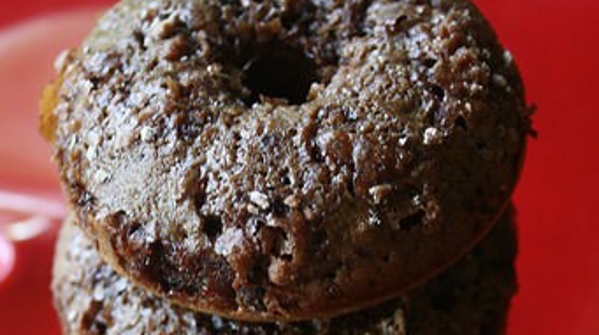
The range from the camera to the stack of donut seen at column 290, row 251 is 32.2 centimeters.
